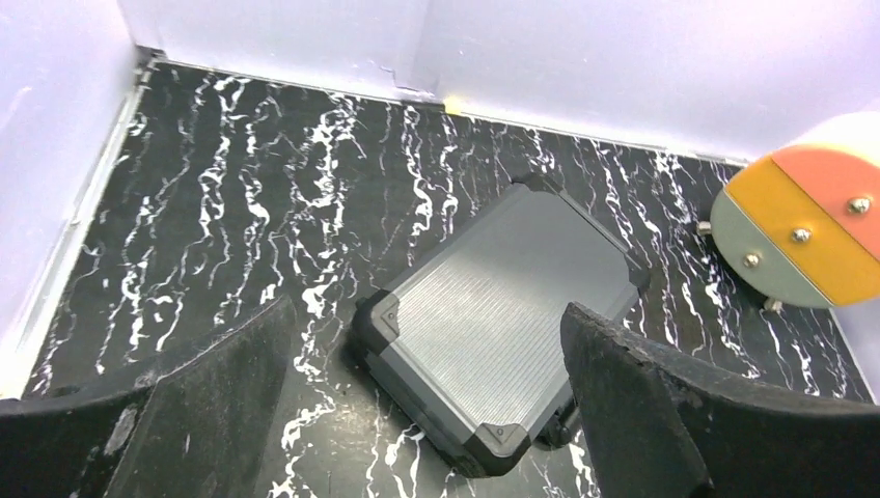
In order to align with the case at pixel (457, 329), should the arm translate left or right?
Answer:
right
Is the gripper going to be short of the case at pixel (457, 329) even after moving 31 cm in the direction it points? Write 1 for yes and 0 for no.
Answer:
0
